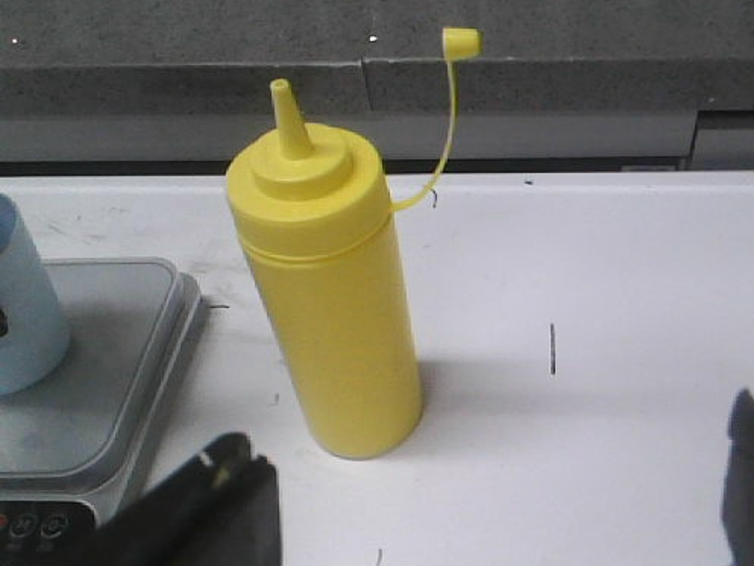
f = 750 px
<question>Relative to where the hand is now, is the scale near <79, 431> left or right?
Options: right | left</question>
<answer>left</answer>
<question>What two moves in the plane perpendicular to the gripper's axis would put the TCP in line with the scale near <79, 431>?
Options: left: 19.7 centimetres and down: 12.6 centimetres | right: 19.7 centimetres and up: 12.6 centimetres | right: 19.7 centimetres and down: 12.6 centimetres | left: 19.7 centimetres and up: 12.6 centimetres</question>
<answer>left: 19.7 centimetres and down: 12.6 centimetres</answer>
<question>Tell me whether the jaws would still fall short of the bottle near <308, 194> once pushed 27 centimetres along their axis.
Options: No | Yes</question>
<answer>No</answer>
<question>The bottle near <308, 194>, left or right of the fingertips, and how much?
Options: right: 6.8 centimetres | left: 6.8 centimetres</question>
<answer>left: 6.8 centimetres</answer>
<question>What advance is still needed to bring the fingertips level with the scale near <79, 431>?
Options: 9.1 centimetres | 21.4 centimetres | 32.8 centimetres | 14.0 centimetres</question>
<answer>21.4 centimetres</answer>
